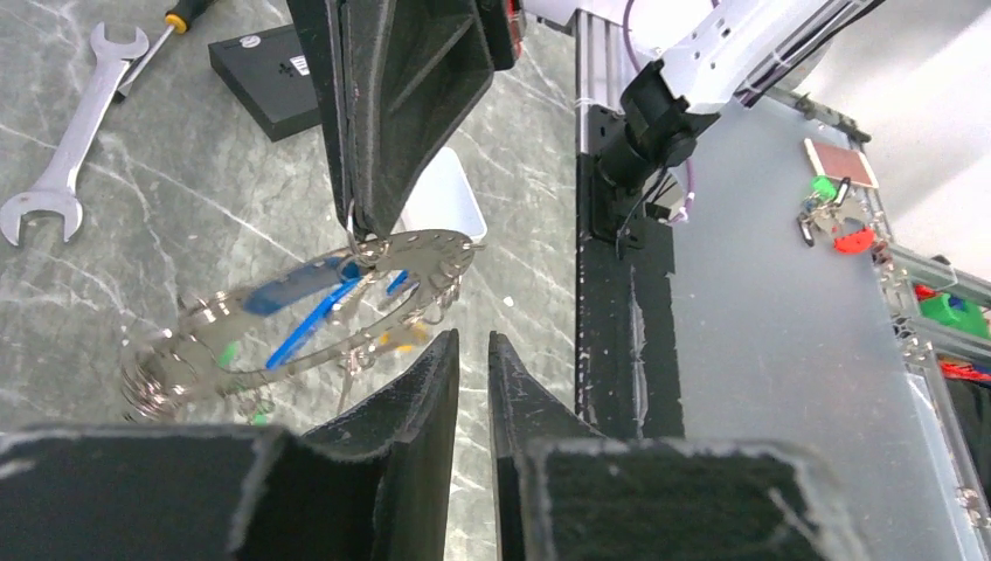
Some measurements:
gripper lateral delta to the silver wrench ... 33.0 cm to the left
the black box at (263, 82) side relative to gripper (left/right) ... Left
axial distance tip to the black box ... 34.5 cm
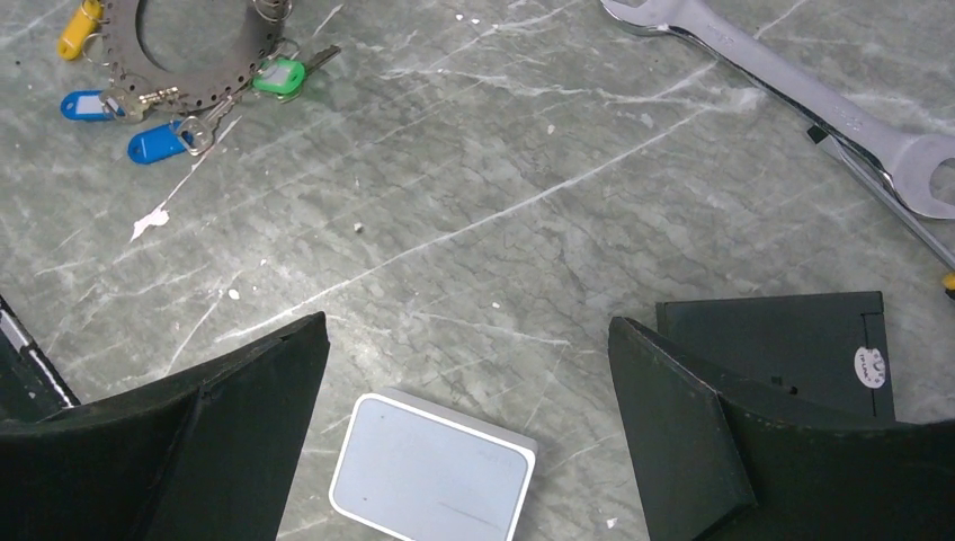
gripper lateral delta to the wrench at (788, 96) ... 16.9 cm to the right
the yellow tag at (79, 28) side relative to gripper (left/right) ... Left
axial distance tip to the wrench at (788, 96) ... 15.9 cm
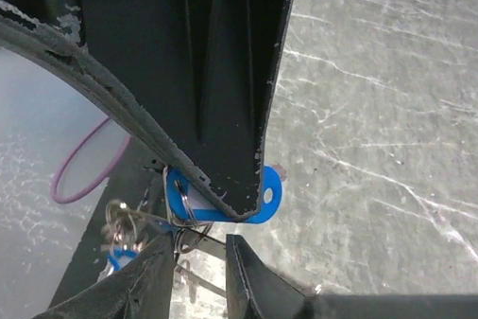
gripper lateral delta to the blue plastic key tag at (267, 190) ... 2.5 cm to the right
axial distance tip to the blue plastic key tag at (267, 190) ... 1.8 cm
